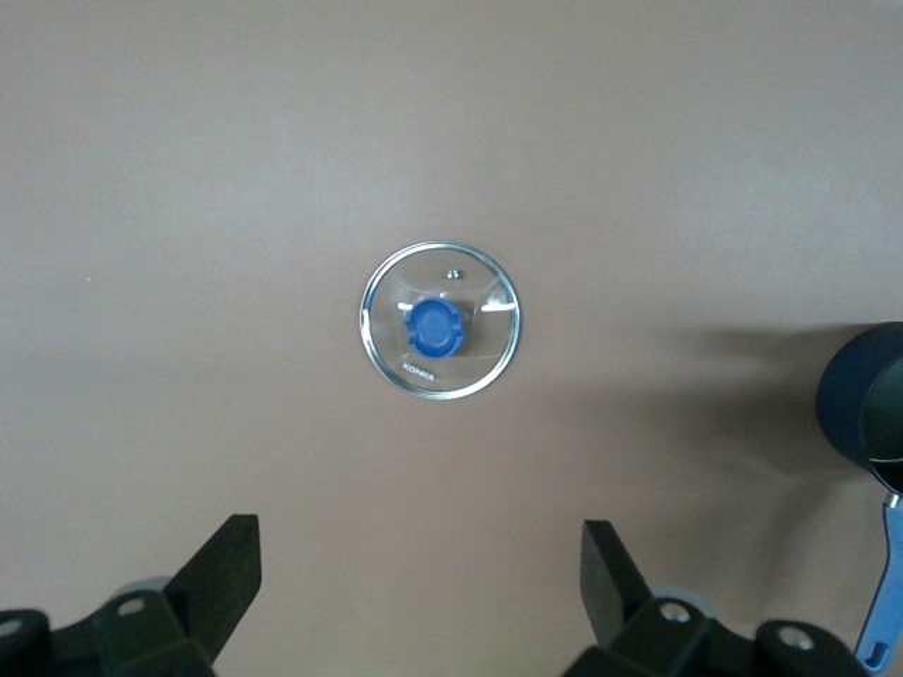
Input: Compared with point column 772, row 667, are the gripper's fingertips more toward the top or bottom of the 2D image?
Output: top
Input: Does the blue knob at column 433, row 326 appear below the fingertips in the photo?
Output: no
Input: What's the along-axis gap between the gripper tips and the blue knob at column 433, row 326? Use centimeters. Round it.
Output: 39 centimeters
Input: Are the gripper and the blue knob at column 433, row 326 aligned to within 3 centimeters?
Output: no
